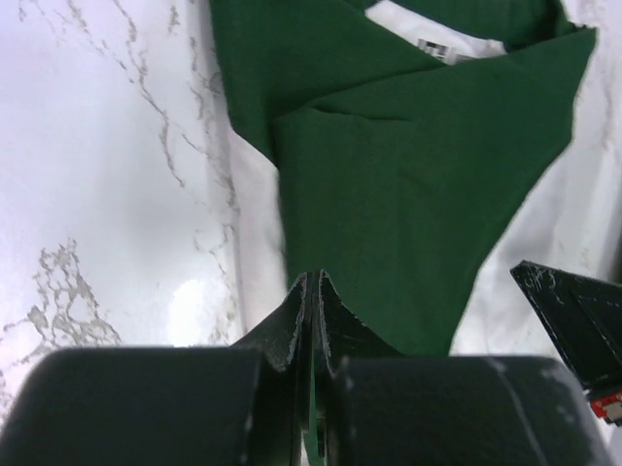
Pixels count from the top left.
What's the distance to pixel (x=129, y=204) from the camera position?
It's about 148 millimetres away.
Please identify which of pixel (x=63, y=313) and pixel (x=499, y=114) is nearest the camera.
Pixel (x=63, y=313), it seems.
From where this photo was taken, how far away is pixel (x=462, y=49)?
The camera is 223 millimetres from pixel (x=462, y=49).
Distance, pixel (x=63, y=313) to pixel (x=113, y=184)?
Estimated: 53 millimetres.
What depth would a depth sensor at the camera report for pixel (x=264, y=286)?
The camera is 188 millimetres from pixel (x=264, y=286).
How much distance separates the camera from pixel (x=396, y=250)?
Roughly 218 millimetres.
How far back from the lens is pixel (x=113, y=184)?
I'd say 144 millimetres.
Any idea how far pixel (x=499, y=114) is from pixel (x=129, y=204)?
approx 215 millimetres
